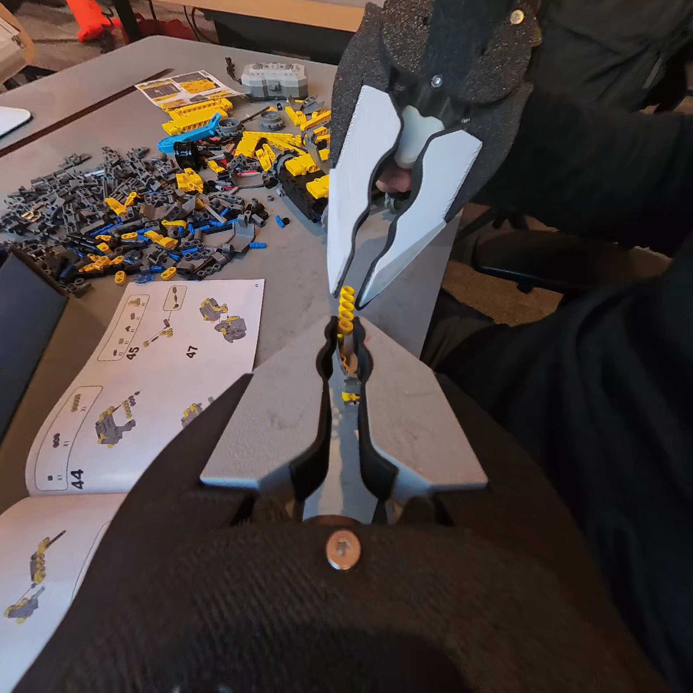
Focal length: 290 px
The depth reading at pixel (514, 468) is sixty-seven millimetres.
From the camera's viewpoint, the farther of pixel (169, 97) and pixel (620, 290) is pixel (169, 97).
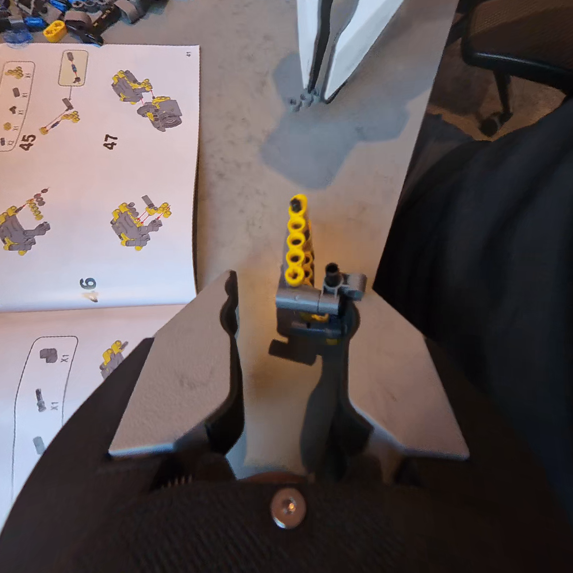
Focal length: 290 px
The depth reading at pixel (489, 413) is sixty-seven millimetres.
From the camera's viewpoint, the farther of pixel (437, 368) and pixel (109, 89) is pixel (109, 89).
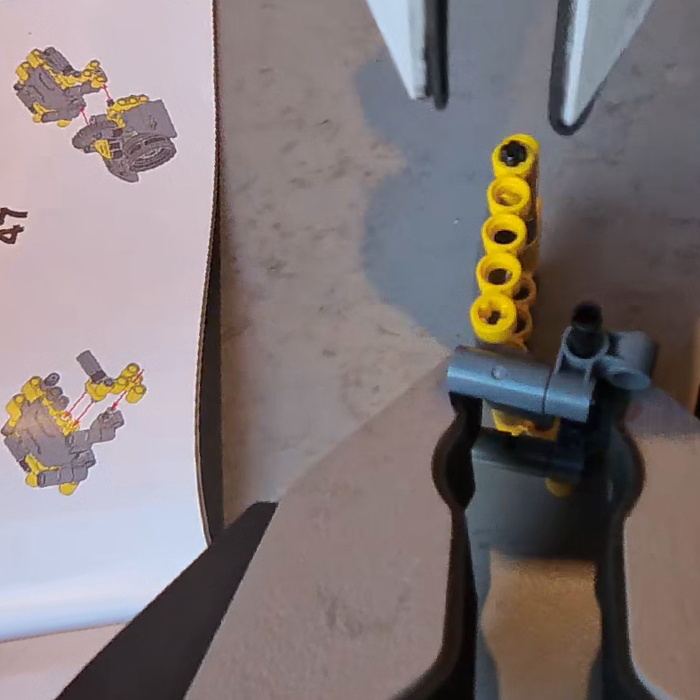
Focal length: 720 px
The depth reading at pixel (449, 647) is seventy-two millimetres.
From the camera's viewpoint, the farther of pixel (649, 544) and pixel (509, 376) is pixel (509, 376).
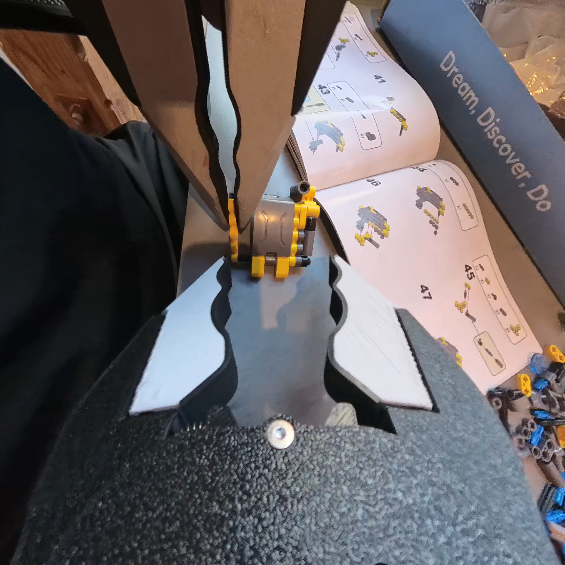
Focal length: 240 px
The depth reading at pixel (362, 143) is one hundred eighty-two millimetres.
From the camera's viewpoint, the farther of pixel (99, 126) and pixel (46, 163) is pixel (99, 126).
